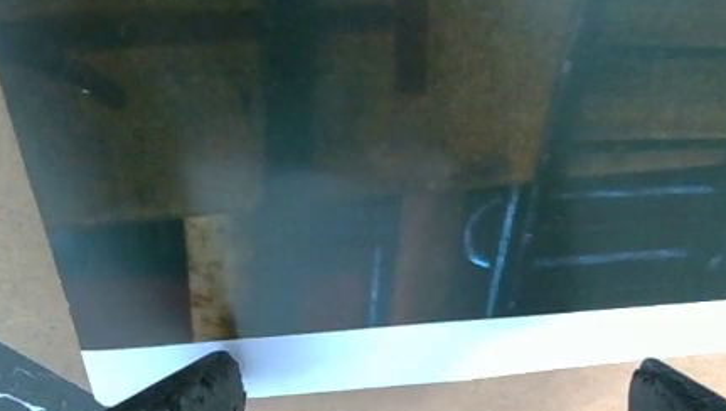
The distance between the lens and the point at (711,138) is 13.5 centimeters.
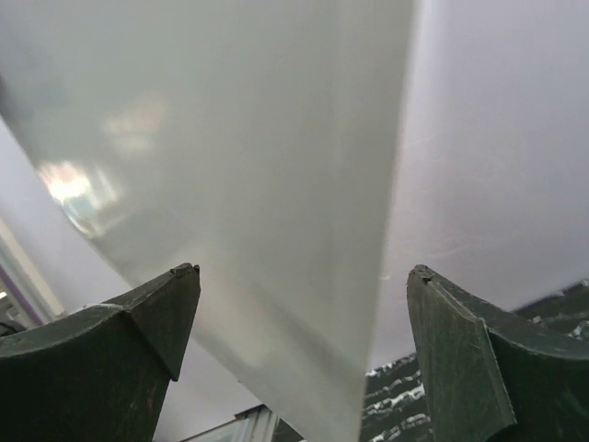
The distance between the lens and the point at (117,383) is 9.1 centimeters.
